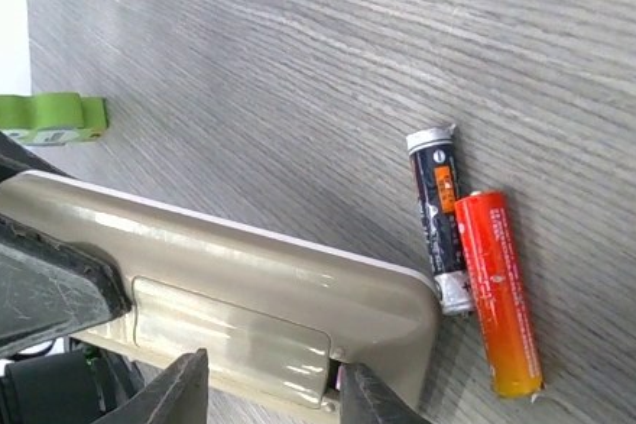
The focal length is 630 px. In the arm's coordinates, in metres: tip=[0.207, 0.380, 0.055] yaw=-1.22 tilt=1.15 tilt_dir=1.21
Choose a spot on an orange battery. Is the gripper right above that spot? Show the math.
Orange battery: at (490, 256)
Going straight down, the gripper lands at: (294, 367)
Error right in the image ≈ 0.034 m
Error up in the image ≈ 0.030 m
Image right, in the arm's axes = (cos(yaw), sin(yaw)) = (cos(-1.22), sin(-1.22)) = (0.344, -0.939)
Image up, in the arm's axes = (-sin(yaw), cos(yaw)) = (0.939, 0.344)
Move = error right × image right + error up × image up = 0.034 × (0.344, -0.939) + 0.030 × (0.939, 0.344) = (0.040, -0.022) m
New position = tip + move = (0.207, 0.380) + (0.040, -0.022) = (0.247, 0.358) m
Length of the move = √(0.040² + (-0.022)²) = 0.046 m
Lined up (within 0.02 m)? 0.046 ≥ 0.02, so no
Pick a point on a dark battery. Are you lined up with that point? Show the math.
Dark battery: at (431, 148)
Going straight down, the gripper lands at: (294, 367)
Error right in the image ≈ 0.016 m
Error up in the image ≈ 0.052 m
Image right, in the arm's axes = (cos(yaw), sin(yaw)) = (cos(-1.22), sin(-1.22)) = (0.344, -0.939)
Image up, in the arm's axes = (-sin(yaw), cos(yaw)) = (0.939, 0.344)
Move = error right × image right + error up × image up = 0.016 × (0.344, -0.939) + 0.052 × (0.939, 0.344) = (0.054, 0.003) m
New position = tip + move = (0.207, 0.380) + (0.054, 0.003) = (0.261, 0.383) m
Length of the move = √(0.054² + 0.003²) = 0.054 m
Lined up (within 0.02 m)? 0.054 ≥ 0.02, so no
